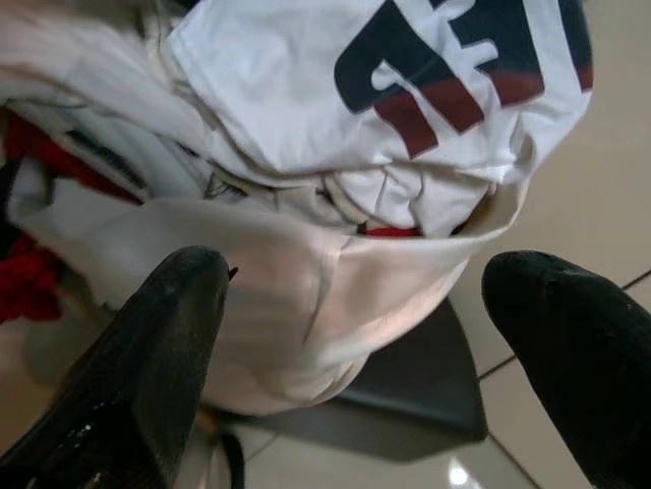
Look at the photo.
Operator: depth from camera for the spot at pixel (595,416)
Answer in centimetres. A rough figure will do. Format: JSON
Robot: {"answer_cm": 7}
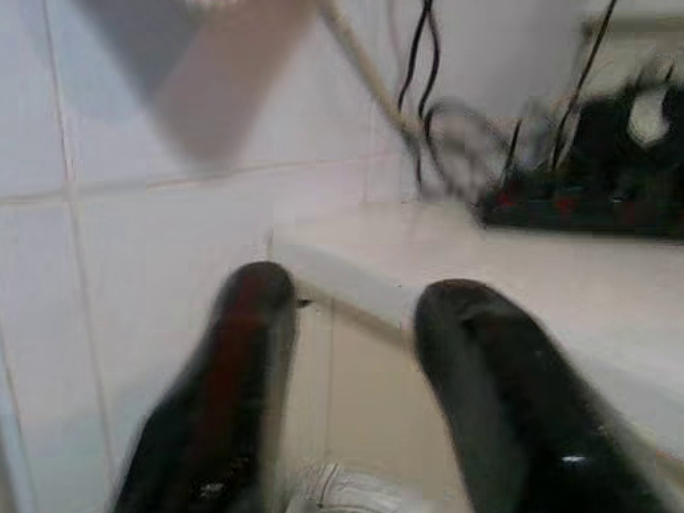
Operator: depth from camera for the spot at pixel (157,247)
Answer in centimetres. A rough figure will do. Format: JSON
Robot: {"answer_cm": 37}
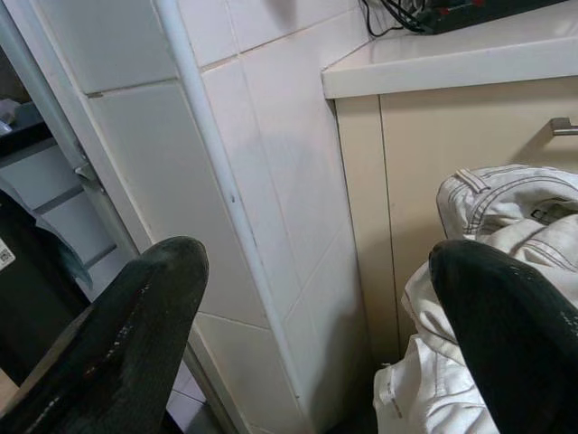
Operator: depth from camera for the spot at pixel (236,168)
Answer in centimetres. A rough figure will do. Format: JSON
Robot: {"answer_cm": 31}
